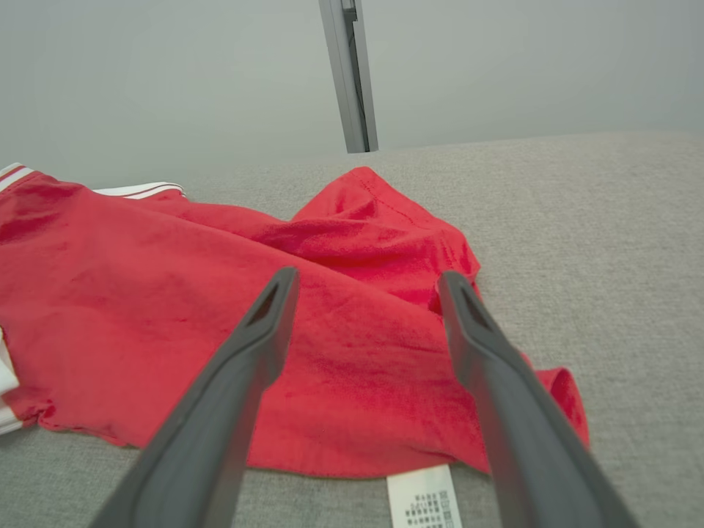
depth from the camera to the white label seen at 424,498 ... 5 in
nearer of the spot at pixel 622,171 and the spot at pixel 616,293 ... The spot at pixel 616,293
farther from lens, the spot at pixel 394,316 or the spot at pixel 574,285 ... The spot at pixel 574,285
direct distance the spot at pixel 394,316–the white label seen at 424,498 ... 3 in
